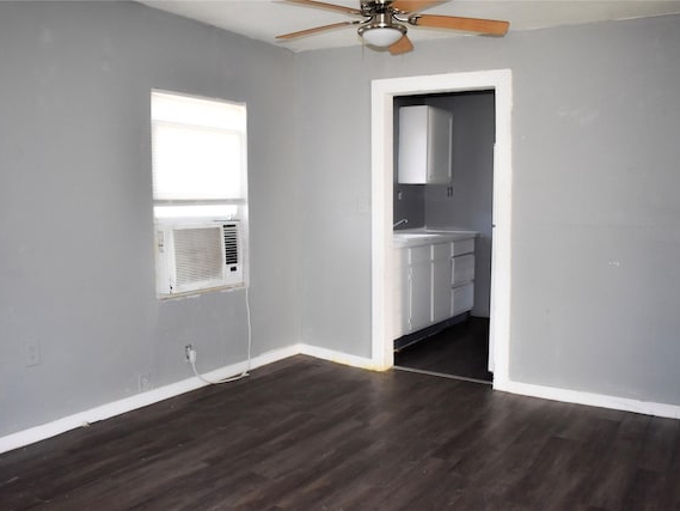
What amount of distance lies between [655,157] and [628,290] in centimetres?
78

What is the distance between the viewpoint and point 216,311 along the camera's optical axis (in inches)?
166

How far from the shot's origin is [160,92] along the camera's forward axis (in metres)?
3.74

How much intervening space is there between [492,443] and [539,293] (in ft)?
3.75

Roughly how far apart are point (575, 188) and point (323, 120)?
1903 millimetres

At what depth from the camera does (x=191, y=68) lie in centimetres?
392

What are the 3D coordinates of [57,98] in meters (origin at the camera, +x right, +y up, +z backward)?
(-1.45, 0.80, -3.19)

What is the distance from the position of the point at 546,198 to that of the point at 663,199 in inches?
25.4

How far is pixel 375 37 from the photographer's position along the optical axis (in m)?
2.73

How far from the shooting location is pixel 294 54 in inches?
189

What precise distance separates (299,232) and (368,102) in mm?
1137

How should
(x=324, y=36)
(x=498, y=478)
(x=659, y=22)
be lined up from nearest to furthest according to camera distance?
(x=498, y=478)
(x=659, y=22)
(x=324, y=36)

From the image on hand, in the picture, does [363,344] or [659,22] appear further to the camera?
[363,344]

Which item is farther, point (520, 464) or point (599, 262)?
point (599, 262)

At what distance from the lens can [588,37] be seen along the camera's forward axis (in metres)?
3.73

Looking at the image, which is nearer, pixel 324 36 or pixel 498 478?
pixel 498 478

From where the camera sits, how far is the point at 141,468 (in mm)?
2917

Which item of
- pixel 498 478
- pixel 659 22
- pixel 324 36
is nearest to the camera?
pixel 498 478

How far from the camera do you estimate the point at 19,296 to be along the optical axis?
305 cm

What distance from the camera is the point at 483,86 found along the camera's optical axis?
13.3ft

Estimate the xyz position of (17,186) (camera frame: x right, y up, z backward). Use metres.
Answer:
(-1.57, 0.34, -3.02)

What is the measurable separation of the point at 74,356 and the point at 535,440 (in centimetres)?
248

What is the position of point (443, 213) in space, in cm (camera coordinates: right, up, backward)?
(108, 43, -650)
